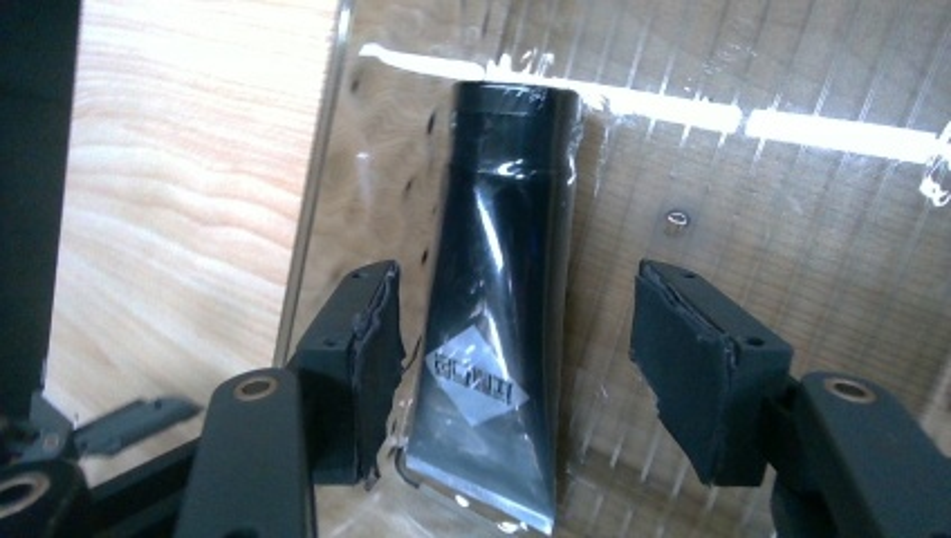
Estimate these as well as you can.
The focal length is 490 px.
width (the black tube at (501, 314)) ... 40 mm
